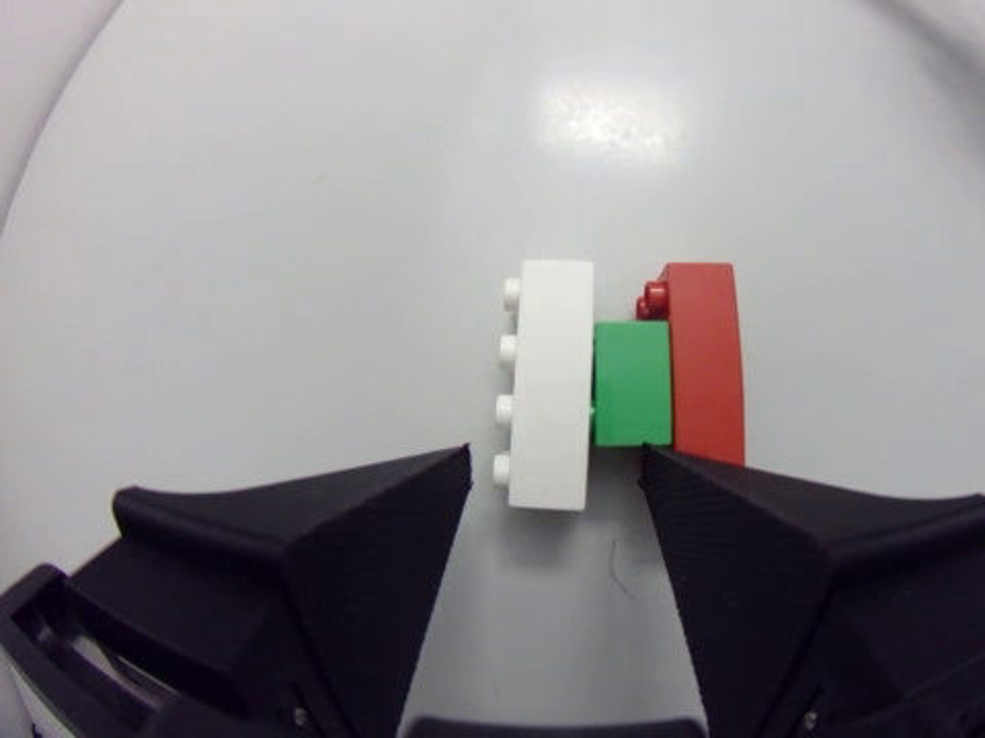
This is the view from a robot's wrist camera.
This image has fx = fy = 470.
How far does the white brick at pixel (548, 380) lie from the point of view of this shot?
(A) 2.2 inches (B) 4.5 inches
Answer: (B)
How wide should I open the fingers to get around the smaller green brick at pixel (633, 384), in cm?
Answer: 1.9 centimeters
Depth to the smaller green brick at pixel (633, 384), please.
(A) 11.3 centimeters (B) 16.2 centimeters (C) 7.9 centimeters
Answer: (A)
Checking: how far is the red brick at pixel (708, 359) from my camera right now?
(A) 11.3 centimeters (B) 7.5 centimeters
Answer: (A)
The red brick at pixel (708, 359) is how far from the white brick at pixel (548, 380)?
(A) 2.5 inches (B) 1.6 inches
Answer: (B)
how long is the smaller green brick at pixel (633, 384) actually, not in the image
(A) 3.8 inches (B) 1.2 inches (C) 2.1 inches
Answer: (B)
